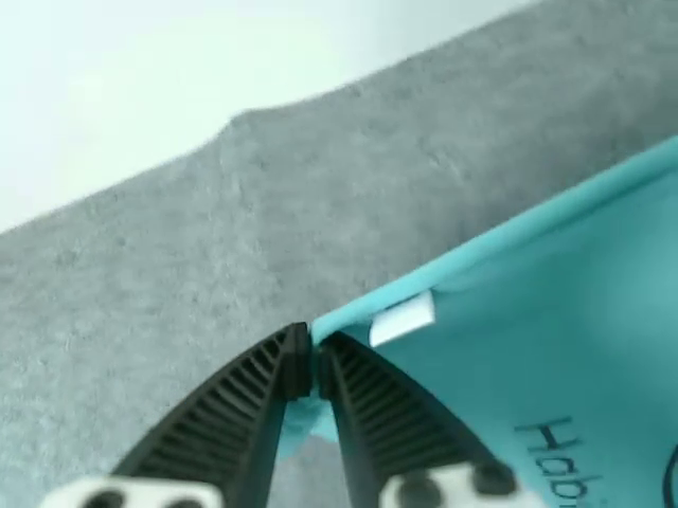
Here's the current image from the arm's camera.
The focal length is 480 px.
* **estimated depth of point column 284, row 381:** 11.8 centimetres.
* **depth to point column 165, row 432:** 9.0 centimetres.
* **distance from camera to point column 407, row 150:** 28.8 centimetres.
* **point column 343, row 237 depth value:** 27.9 centimetres.
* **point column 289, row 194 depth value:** 30.3 centimetres.
